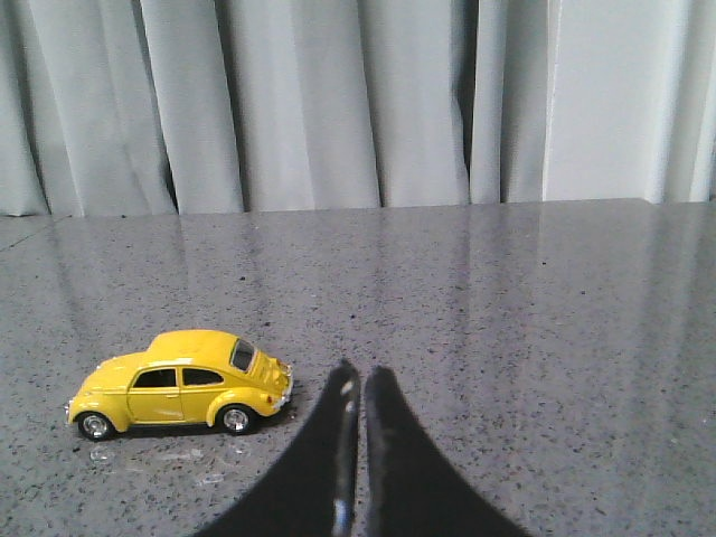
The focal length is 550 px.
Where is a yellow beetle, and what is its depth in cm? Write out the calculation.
Position in the image: (207, 377)
Opposite edges: (80, 388), (292, 378)
Apparent size = √((292 − 80)² + (388 − 378)²) = 212 px
True size ≈ 10.4 cm
Distance from the camera = focal length × true size / apparent size = 550 × 10.4 / 212 = 27.0 cm
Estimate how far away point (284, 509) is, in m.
0.066
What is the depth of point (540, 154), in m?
0.633
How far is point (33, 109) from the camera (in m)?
0.652
